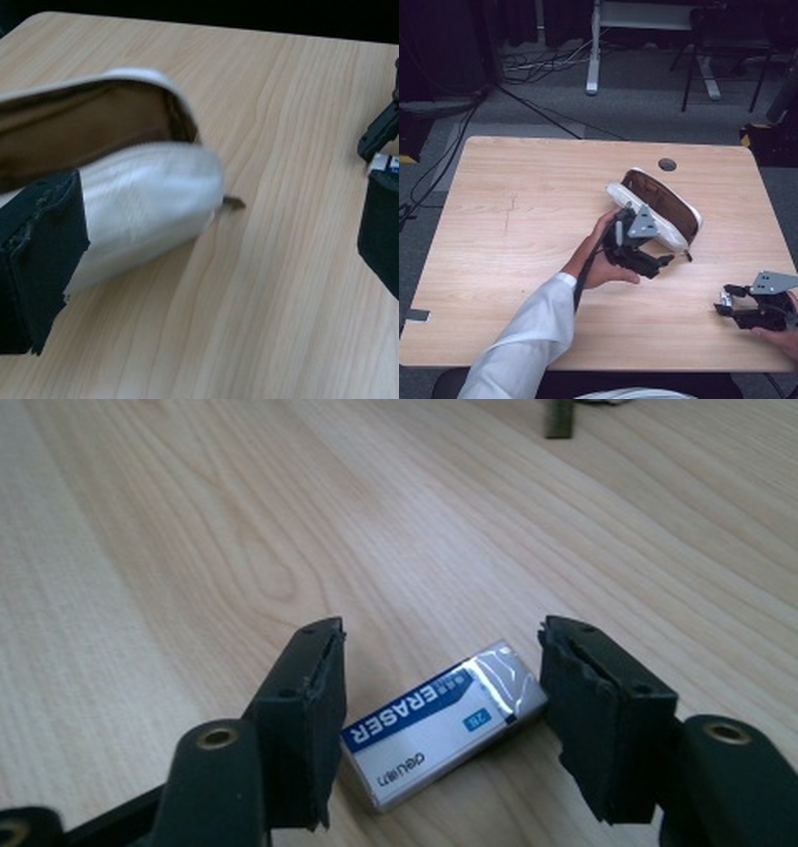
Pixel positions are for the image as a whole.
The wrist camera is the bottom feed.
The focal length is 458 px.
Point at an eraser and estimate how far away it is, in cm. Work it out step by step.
Location: (444, 723)
Edges: (357, 774), (530, 670)
Span in pixels = √((530 - 357)² + (774 - 670)²) = 202 px
True span ≈ 3.8 cm
Depth = focal length · true span / span in pixels = 458 · 3.8 / 202 = 8.6 cm
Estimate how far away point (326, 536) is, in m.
0.14
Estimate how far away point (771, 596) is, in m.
0.12
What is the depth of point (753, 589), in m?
0.13
